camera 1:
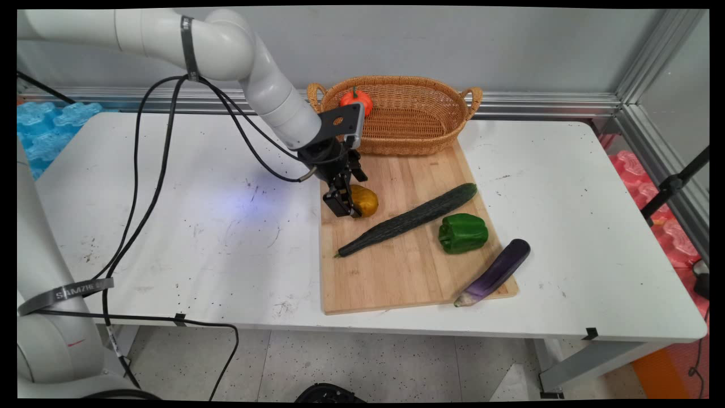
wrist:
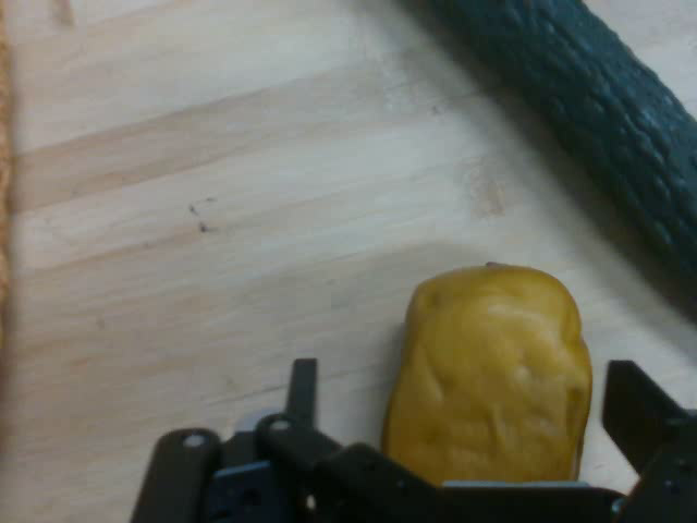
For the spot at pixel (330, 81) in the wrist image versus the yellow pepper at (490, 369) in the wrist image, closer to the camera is the yellow pepper at (490, 369) in the wrist image.
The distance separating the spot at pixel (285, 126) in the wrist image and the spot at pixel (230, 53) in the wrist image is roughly 3.7 cm.
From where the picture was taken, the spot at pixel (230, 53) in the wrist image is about 25.3 cm away.
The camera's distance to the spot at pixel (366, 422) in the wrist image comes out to 22.1 cm.
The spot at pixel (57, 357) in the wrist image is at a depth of 23.5 cm.
